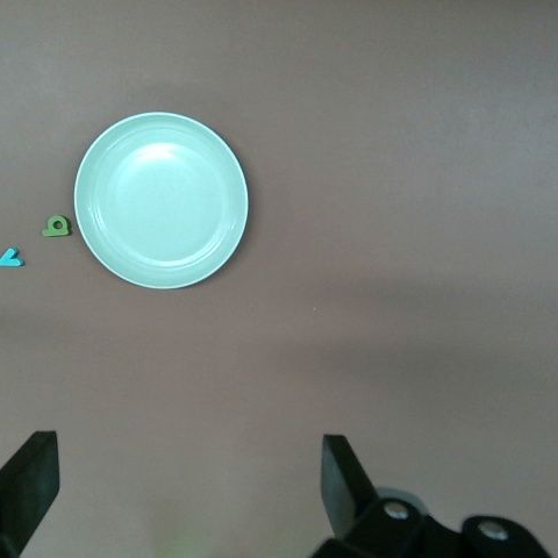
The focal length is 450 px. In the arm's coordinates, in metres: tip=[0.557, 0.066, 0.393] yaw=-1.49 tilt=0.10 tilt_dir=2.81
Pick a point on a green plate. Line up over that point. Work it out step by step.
Green plate: pixel (159, 198)
Where the gripper would land: (224, 265)
Gap right in the picture: about -0.076 m
Gap up in the picture: about 0.078 m
Picture right, in the arm's axes = (cos(yaw), sin(yaw)) = (cos(-1.49), sin(-1.49)) = (0.081, -0.997)
Picture up, in the arm's axes = (-sin(yaw), cos(yaw)) = (0.997, 0.081)
Move = gap right * picture right + gap up * picture up = -0.076 * (0.081, -0.997) + 0.078 * (0.997, 0.081) = (0.072, 0.082) m
Target = tip + move = (0.557, 0.066) + (0.072, 0.082) = (0.629, 0.148) m
Distance to move = sqrt(0.072^2 + 0.082^2) = 0.109 m
Lined up before the move (within 0.02 m)? 0.109 >= 0.02, so no
